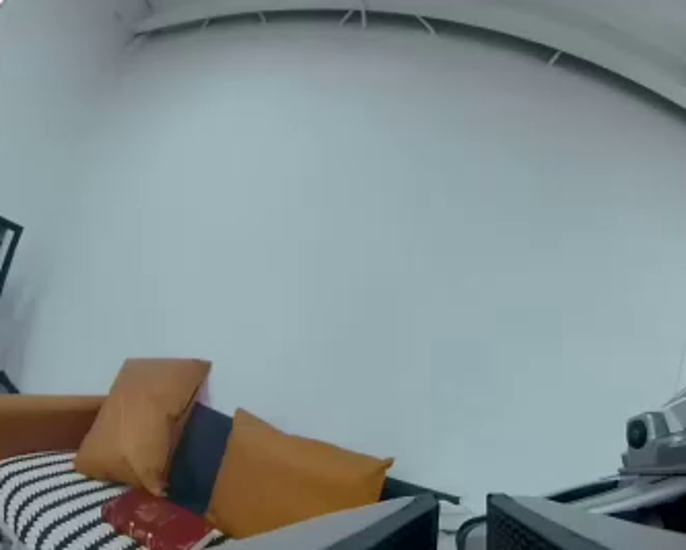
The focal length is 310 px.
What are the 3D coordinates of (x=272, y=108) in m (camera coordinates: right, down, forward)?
(-0.373, -0.809, 1.572)

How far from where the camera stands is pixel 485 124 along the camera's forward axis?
1.226m

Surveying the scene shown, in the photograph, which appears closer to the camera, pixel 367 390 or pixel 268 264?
pixel 367 390

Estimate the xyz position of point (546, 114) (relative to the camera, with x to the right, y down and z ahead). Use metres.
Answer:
(0.839, -0.785, 1.173)

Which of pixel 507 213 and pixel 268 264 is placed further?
pixel 268 264

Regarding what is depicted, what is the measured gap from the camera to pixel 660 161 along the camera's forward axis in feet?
3.130

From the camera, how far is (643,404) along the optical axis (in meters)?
0.686

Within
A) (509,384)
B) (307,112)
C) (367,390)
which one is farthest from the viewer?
(307,112)

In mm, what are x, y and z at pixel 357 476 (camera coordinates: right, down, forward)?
(6, 532, 742)

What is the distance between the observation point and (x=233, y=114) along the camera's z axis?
5.398ft

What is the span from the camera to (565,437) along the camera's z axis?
0.757 m

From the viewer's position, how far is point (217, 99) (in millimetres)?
1736

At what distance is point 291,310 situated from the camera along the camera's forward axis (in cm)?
118.8

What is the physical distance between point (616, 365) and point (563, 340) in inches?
9.30

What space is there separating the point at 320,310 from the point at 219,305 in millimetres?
429

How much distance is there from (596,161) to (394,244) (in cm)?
95.1

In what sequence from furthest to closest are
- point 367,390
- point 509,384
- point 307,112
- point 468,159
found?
1. point 307,112
2. point 468,159
3. point 367,390
4. point 509,384

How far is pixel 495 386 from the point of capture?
891 millimetres

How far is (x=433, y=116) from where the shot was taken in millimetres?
1302

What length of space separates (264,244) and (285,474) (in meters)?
0.847

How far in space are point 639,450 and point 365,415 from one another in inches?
38.09

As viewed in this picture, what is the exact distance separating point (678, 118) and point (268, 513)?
2508 millimetres
